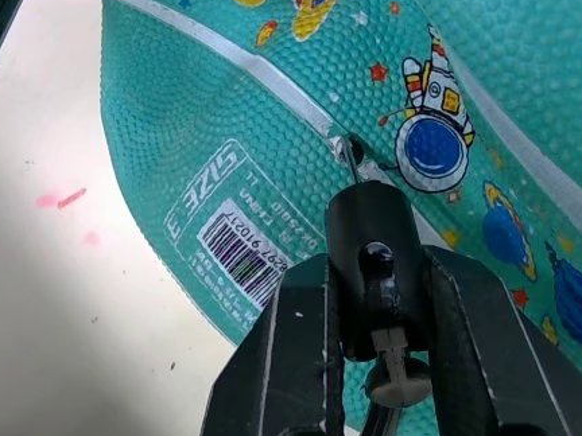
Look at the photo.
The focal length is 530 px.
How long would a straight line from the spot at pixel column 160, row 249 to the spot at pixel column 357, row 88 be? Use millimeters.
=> about 71 mm
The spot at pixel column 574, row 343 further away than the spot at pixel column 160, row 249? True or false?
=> false
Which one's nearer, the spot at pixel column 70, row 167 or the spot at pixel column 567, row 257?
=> the spot at pixel column 567, row 257
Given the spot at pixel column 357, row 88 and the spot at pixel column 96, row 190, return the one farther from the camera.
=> the spot at pixel column 96, row 190
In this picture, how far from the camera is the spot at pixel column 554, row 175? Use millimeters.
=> about 89 mm
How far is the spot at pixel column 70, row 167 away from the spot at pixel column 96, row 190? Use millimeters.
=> about 18 mm
